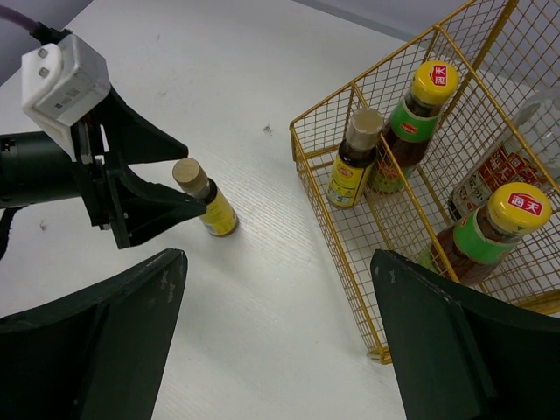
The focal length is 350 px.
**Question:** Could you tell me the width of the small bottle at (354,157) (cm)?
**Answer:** approximately 3.4cm

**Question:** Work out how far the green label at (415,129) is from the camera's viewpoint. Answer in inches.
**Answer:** approximately 11.6in

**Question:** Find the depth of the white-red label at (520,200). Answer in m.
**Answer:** approximately 0.210m

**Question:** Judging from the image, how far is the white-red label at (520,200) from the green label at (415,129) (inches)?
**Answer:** approximately 4.3in

